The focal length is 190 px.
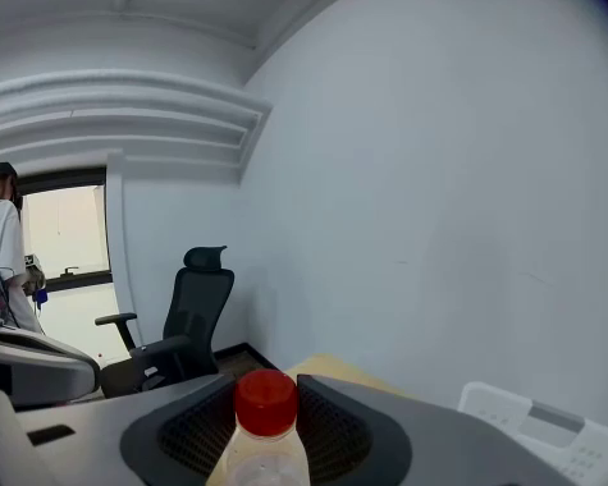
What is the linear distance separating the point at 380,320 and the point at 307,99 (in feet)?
3.772

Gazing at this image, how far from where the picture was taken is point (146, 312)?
1.052 metres

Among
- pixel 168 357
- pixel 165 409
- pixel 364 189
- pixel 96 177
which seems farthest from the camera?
pixel 96 177

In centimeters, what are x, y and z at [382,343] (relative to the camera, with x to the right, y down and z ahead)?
(33.7, 39.9, 72.8)

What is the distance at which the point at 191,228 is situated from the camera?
129.5 centimetres

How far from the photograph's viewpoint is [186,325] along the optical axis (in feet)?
3.003

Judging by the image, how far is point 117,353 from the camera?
3.152ft

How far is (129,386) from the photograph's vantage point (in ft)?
1.610

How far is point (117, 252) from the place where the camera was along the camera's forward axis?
0.937 m

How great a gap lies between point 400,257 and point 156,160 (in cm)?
156.8

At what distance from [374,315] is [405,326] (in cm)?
13.3

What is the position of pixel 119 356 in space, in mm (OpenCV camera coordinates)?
(-1494, 886, 973)

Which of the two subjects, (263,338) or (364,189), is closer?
(364,189)

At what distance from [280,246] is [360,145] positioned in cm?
69.4

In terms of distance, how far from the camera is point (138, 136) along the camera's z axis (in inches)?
39.66

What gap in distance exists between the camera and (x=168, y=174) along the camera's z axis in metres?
1.173

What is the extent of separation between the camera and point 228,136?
144.5cm

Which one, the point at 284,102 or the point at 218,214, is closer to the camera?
the point at 284,102

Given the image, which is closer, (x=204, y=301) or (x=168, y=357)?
(x=168, y=357)

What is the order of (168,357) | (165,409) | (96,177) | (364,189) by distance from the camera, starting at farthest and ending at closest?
(96,177)
(364,189)
(168,357)
(165,409)

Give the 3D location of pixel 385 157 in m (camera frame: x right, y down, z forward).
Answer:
(0.315, -0.327, 0.728)

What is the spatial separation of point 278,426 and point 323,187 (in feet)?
3.135

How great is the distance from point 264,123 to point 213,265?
1.030 meters
